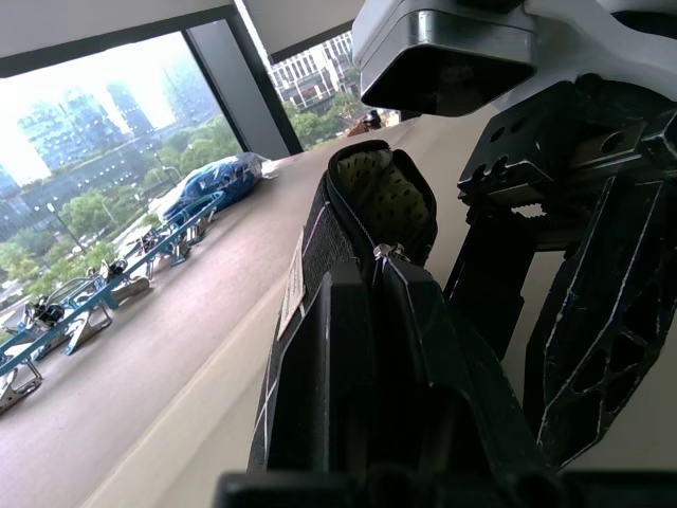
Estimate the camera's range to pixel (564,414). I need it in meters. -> Estimated at 0.098 m.
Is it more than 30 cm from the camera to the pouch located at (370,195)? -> nope
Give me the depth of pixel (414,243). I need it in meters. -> I'd estimate 0.152 m.
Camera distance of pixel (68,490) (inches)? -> Close to 8.9 in.
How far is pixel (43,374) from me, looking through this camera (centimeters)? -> Around 38.3 cm.
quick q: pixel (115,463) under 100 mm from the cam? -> nope
